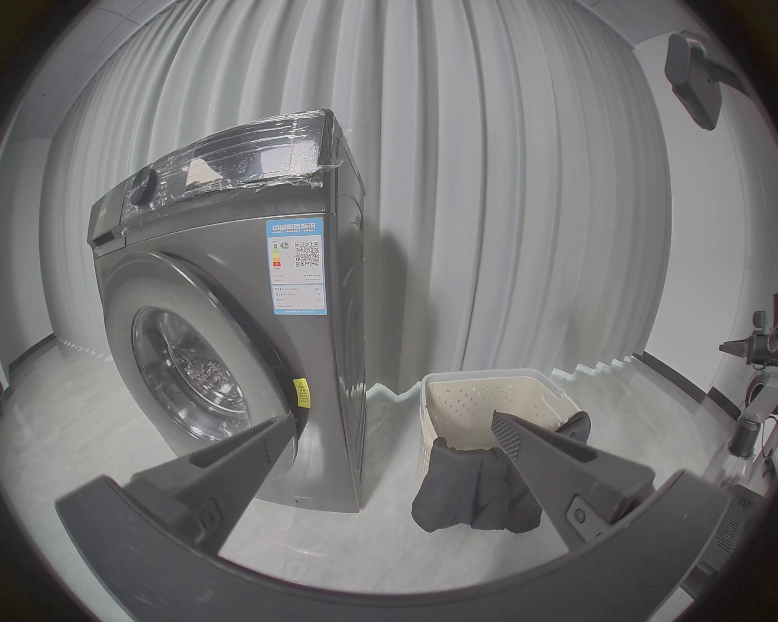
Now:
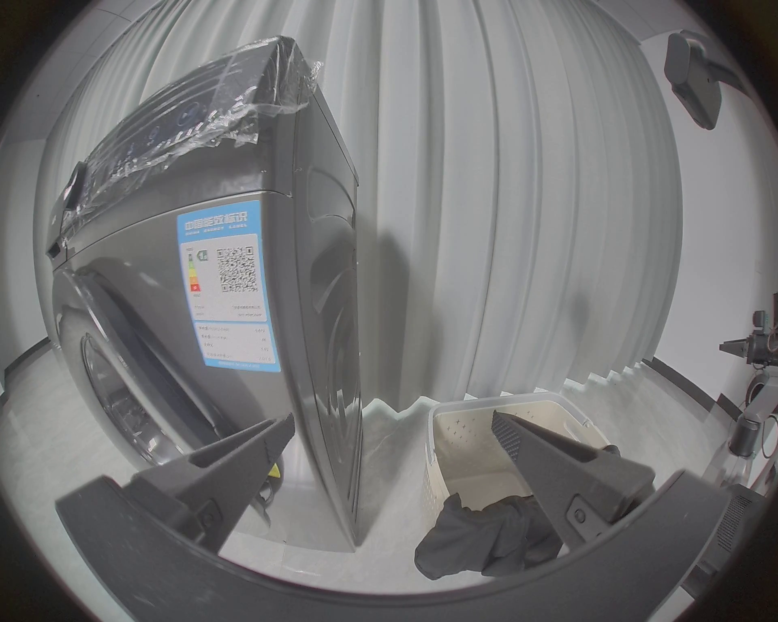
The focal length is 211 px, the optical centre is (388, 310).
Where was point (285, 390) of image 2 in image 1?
[327, 327]
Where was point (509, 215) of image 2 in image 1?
[495, 218]
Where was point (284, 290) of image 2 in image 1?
[333, 266]
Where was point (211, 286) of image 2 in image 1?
[288, 263]
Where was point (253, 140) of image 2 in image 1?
[320, 185]
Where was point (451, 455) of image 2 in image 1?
[443, 425]
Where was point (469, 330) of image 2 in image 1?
[460, 319]
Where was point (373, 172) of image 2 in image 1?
[377, 182]
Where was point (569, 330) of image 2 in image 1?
[554, 322]
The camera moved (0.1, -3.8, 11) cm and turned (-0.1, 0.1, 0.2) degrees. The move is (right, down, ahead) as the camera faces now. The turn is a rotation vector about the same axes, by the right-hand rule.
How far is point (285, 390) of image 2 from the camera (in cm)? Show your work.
In image 1: (327, 327)
Lens distortion: too large to triangulate
Estimated depth ≈ 13.9 cm
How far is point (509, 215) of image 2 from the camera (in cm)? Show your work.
In image 1: (495, 218)
Lens distortion: too large to triangulate
Estimated depth ≈ 64.3 cm
